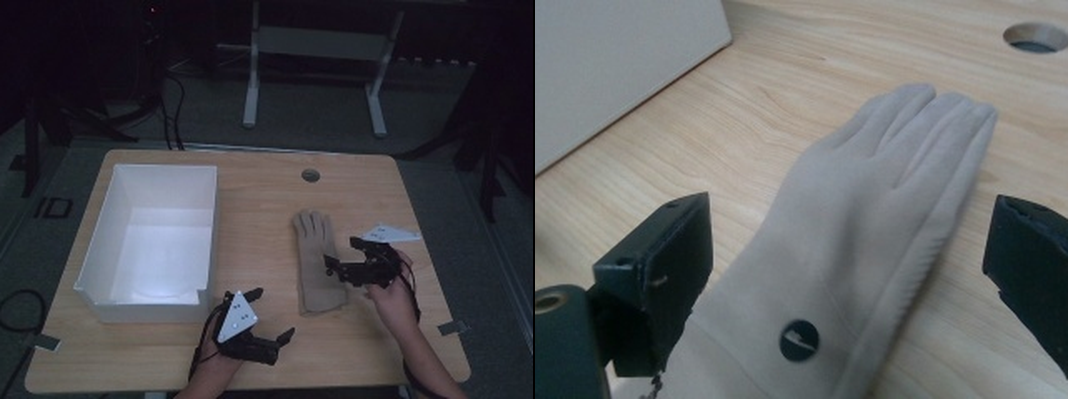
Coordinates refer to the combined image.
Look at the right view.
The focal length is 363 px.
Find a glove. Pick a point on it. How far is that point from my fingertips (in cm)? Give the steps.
Where the fingertips would meet: pixel (841, 220), depth ~ 11.2 cm
Glove: pixel (869, 218), depth ~ 16.6 cm
Forward = object depth - fingertip depth = 16.6 - 11.2 = 5.4 cm
Right of the fingertips ~ 1.7 cm
Down from the fingertips ~ 0.2 cm
Total distance = sqrt(forward**2 + right**2 + down**2) = sqrt(5.4**2 + 1.7**2 + 0.2**2) = 5.7 cm
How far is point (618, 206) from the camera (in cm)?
23.1
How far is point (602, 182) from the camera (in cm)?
24.7
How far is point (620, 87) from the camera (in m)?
0.277
